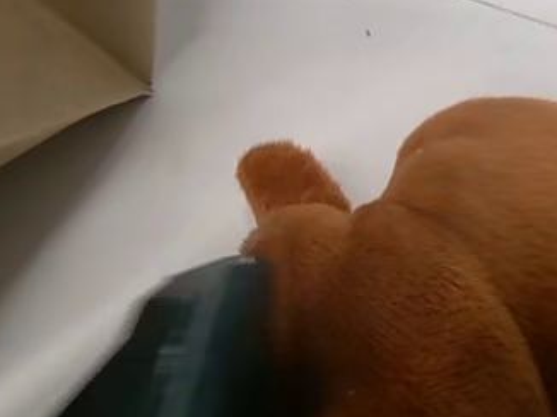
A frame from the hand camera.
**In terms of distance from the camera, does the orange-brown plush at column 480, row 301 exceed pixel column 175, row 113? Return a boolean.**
false

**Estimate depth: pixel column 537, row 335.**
Pixel column 537, row 335 sits about 8.0 cm away.

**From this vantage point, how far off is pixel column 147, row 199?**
Close to 15.7 cm.

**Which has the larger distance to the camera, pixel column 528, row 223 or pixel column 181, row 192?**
Looks like pixel column 181, row 192.

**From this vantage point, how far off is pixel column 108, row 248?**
Roughly 14.8 cm.

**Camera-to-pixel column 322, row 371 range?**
Pixel column 322, row 371 sits about 8.4 cm away.

